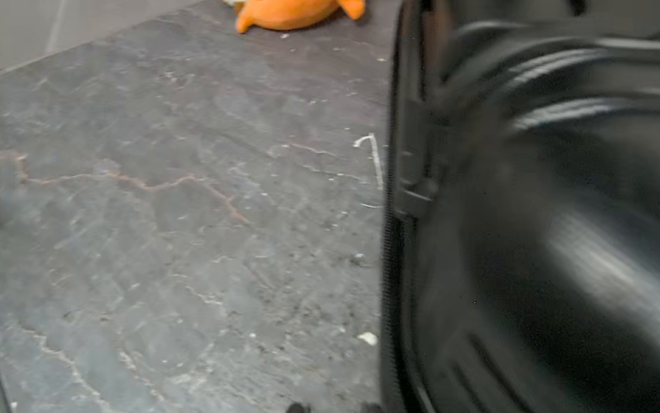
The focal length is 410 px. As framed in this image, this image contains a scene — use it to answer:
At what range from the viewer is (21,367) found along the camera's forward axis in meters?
0.274

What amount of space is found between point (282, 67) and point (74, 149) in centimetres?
22.7

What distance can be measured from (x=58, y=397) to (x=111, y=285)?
0.072m

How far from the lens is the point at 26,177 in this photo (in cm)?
37.2

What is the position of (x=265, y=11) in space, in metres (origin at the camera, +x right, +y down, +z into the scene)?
(-0.080, -0.231, 0.510)

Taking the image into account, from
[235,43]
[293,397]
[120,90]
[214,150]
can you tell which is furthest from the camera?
[235,43]

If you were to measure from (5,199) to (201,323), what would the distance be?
8.43 inches

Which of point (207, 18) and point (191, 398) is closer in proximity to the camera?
point (191, 398)

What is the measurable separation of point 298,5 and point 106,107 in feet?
0.801

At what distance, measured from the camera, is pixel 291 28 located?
52.2 cm

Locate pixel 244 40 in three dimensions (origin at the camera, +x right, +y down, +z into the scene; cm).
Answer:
(-10.7, -19.4, 50.6)

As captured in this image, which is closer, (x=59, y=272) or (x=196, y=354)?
(x=196, y=354)

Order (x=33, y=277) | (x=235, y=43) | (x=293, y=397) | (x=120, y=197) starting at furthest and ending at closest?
1. (x=235, y=43)
2. (x=120, y=197)
3. (x=33, y=277)
4. (x=293, y=397)

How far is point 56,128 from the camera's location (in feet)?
1.349

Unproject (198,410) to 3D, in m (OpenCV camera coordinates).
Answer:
(-0.080, 0.115, 0.258)

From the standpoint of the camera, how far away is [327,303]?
299mm

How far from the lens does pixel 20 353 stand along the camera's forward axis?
279mm

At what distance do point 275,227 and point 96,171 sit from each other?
6.94 inches

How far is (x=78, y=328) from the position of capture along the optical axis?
0.949 ft

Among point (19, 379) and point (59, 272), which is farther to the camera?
point (59, 272)

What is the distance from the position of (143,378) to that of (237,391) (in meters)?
0.061

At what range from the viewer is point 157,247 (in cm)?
32.8

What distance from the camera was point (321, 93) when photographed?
0.444 m
